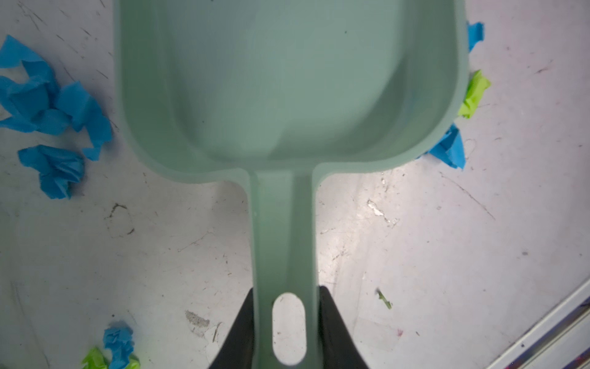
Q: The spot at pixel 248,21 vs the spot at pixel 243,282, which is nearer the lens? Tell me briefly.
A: The spot at pixel 248,21, I think.
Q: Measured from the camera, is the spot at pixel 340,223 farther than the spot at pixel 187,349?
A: No.
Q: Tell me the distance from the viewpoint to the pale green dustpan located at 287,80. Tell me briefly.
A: Roughly 11.1 centimetres.
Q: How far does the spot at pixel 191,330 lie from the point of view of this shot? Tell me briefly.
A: About 15.6 centimetres.
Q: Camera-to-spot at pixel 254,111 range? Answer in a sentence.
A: Its depth is about 11.4 centimetres.
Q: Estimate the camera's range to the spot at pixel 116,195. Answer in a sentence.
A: The camera is 13.6 centimetres from the spot at pixel 116,195.
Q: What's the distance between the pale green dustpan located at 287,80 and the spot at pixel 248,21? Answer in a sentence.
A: They're about 3.5 centimetres apart.
